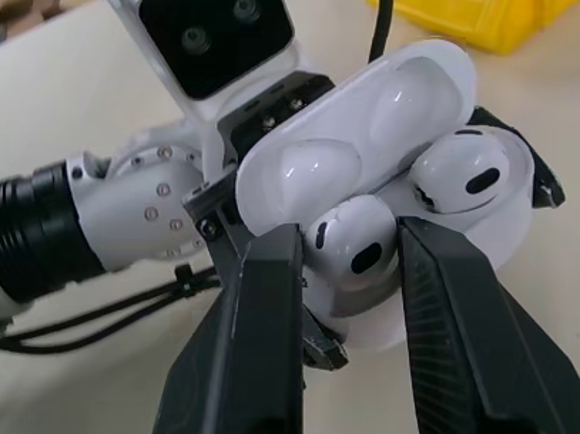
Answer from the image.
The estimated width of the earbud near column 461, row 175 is 2 cm.
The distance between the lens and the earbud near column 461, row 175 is 11 cm.
